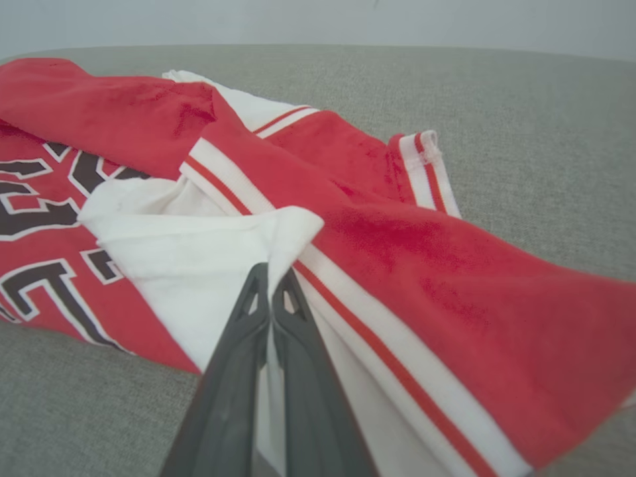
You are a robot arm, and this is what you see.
Please tell me the depth of the surface at x=87, y=233 as seen from the camera. Measure in m. No need to be exact. Answer in a sentence.
Seen from the camera, the surface at x=87, y=233 lies at a depth of 0.13 meters.
Can you see whether the surface at x=479, y=381 or the surface at x=527, y=187 is farther from the camera? Answer in a sentence.
Between the surface at x=527, y=187 and the surface at x=479, y=381, the one that lies farther from the camera is the surface at x=527, y=187.
What distance separates the surface at x=527, y=187 from the surface at x=218, y=124? Measure in m. No need to be exact. Answer in a sentence.
The 3D distance between the surface at x=527, y=187 and the surface at x=218, y=124 comes to 0.15 meters.
how about the surface at x=181, y=225, is it farther than 0.074 meters from the camera
yes
